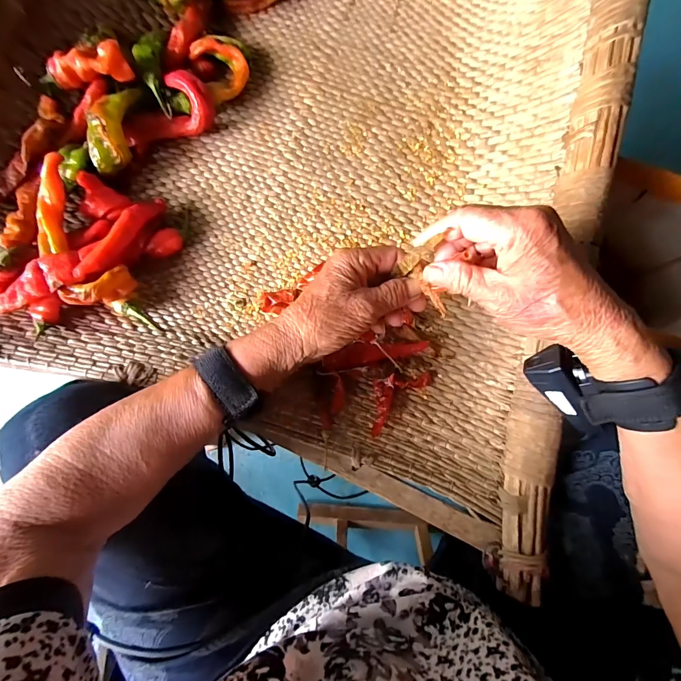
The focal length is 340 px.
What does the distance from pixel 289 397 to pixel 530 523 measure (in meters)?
0.233

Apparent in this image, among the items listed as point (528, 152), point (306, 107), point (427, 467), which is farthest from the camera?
point (306, 107)

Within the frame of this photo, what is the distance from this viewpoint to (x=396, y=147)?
394 mm

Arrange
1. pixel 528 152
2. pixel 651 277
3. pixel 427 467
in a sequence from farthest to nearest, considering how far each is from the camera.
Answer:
pixel 651 277
pixel 528 152
pixel 427 467

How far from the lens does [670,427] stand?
202 mm

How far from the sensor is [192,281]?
35.9 cm

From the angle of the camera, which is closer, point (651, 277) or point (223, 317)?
point (223, 317)

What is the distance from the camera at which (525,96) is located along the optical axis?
0.366m

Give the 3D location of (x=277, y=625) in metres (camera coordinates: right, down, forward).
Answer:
(-0.054, 0.244, 0.295)

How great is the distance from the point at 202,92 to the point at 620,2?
0.393 meters

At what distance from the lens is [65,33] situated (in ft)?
1.170

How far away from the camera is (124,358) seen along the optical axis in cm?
32.1

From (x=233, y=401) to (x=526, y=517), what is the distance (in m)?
0.258

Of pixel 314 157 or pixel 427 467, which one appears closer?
pixel 427 467

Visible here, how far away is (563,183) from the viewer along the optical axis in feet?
1.025

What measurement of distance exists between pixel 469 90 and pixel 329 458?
44.3 cm

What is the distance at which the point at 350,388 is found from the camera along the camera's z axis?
34.0cm

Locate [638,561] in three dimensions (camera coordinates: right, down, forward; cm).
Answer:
(22.6, 16.7, 26.1)

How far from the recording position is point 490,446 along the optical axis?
316 millimetres

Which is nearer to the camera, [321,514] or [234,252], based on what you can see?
[234,252]

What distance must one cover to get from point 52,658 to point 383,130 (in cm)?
48.8

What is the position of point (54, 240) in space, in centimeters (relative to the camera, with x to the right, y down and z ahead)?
(-26.2, -9.2, 31.6)

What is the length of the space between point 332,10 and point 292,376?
1.509ft
